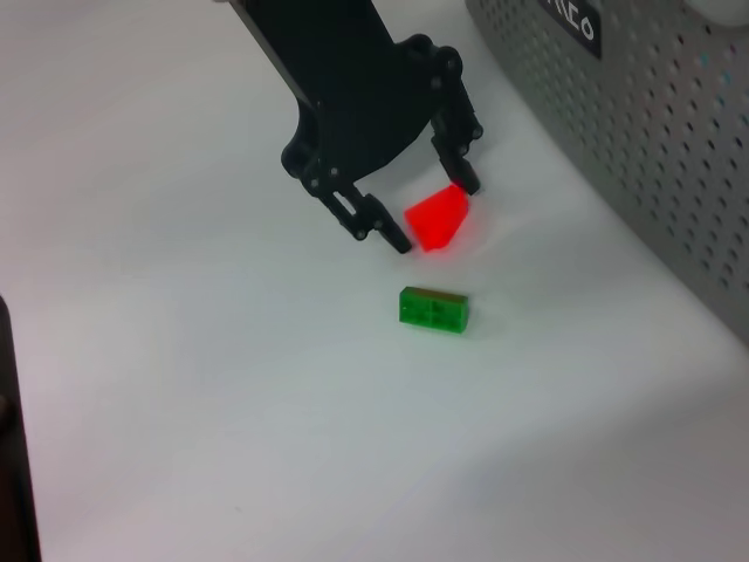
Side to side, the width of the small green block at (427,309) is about 1.7 centimetres.
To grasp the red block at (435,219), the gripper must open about 3.3 centimetres.
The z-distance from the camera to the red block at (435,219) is 35.5 centimetres.
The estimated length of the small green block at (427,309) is 3.3 centimetres.
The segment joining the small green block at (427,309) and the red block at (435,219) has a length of 4.9 centimetres.
